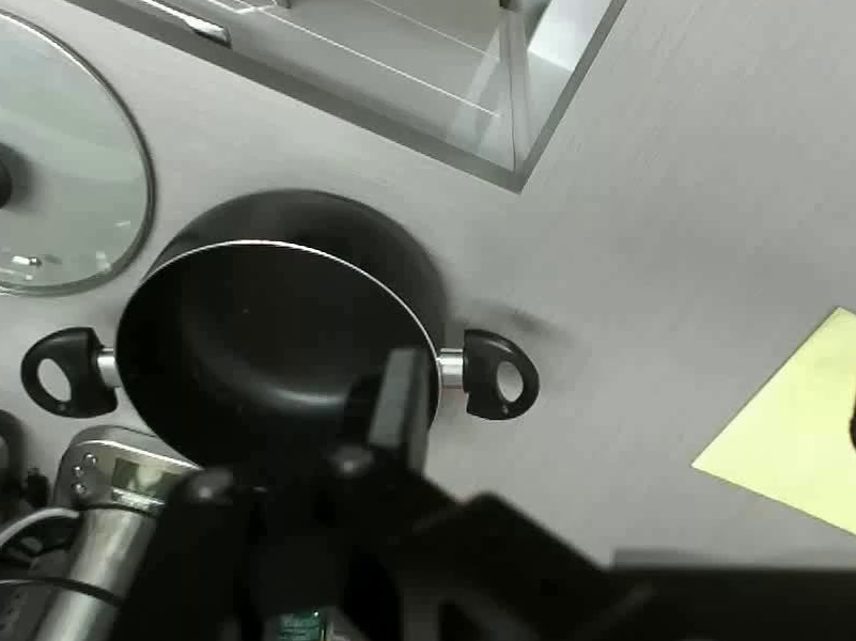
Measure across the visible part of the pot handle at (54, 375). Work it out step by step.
Real size: about 6.5 cm
Edge pixels: (22, 379), (99, 370)
Apparent size = sqrt((99 - 22)^2 + (379 - 370)^2) = 78 px
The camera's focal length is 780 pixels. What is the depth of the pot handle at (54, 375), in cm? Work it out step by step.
Depth = focal length * real size / apparent size = 780 * 6.5 / 78 = 65.0 cm
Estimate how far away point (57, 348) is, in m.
0.60
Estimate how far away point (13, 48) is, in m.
0.56
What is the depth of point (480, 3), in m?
1.19
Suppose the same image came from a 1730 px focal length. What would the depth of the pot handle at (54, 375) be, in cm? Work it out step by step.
Depth = focal length * real size / apparent size = 1730 * 6.5 / 78 = 144.2 cm
